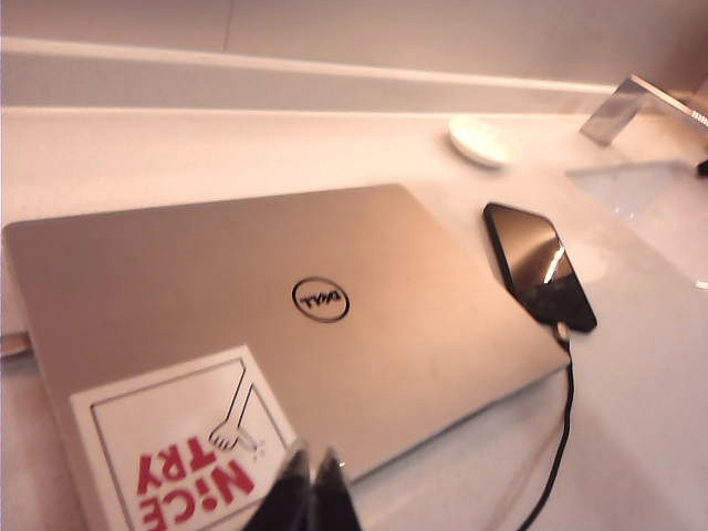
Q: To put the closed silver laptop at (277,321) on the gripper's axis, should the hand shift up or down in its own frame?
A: The gripper should go down.
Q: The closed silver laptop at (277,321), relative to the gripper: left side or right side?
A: From what I can see, left.
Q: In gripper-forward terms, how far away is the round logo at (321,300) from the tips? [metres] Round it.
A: Estimated 0.22 metres.
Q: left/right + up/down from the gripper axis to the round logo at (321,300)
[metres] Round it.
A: The gripper should go 0.02 metres to the left and 0.11 metres down.
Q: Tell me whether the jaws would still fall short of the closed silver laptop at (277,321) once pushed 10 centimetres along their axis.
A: Yes.
